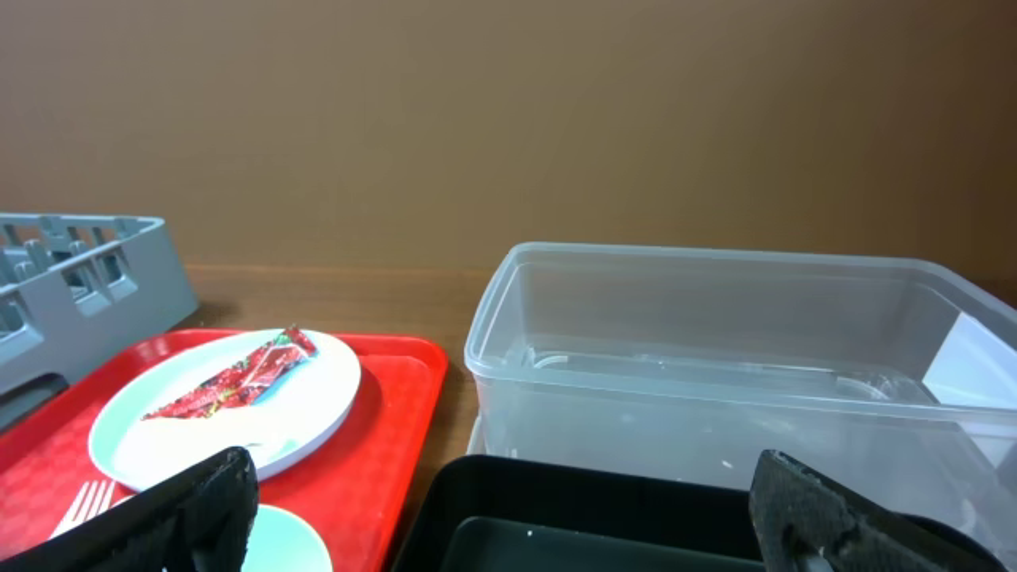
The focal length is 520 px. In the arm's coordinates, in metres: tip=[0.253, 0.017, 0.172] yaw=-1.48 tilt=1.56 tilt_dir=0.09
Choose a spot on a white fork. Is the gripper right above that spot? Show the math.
White fork: at (92, 499)
Spot straight below the gripper: below the image
Error right in the image ≈ -0.265 m
Error up in the image ≈ 0.160 m
Image right, in the arm's axes = (cos(yaw), sin(yaw)) = (cos(-1.48), sin(-1.48)) = (0.091, -0.996)
Image up, in the arm's axes = (-sin(yaw), cos(yaw)) = (0.996, 0.091)
Move = error right · image right + error up · image up = -0.265 · (0.091, -0.996) + 0.160 · (0.996, 0.091) = (0.135, 0.279) m
Goal = tip + move = (0.253, 0.017) + (0.135, 0.279) = (0.388, 0.296) m
Length of the move = √(0.135² + 0.279²) = 0.310 m
Lined up (within 0.02 m)? 0.310 ≥ 0.02, so no
